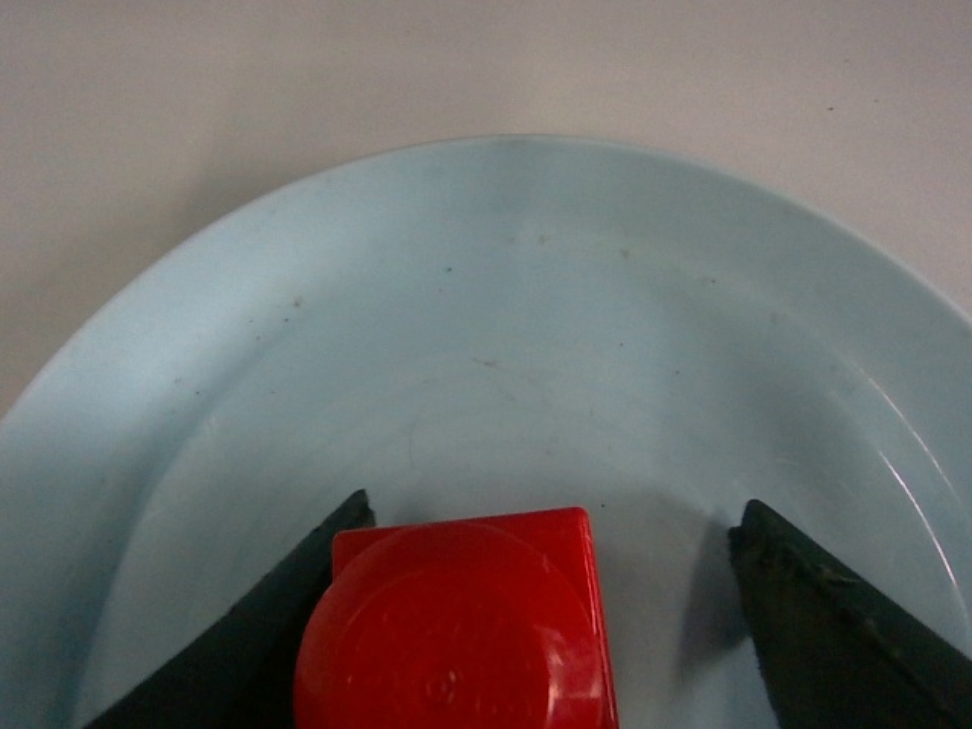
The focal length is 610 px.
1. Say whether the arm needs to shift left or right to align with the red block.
Left
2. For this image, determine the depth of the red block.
6.3 cm
